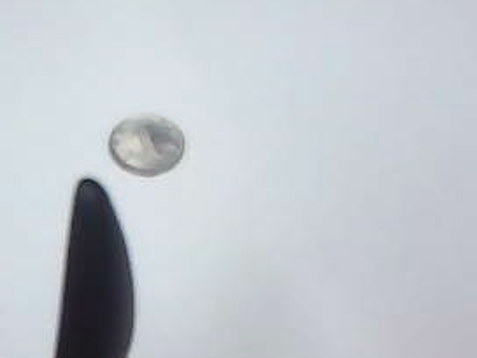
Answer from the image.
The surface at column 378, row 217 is 0cm above the table.
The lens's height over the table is 16cm.
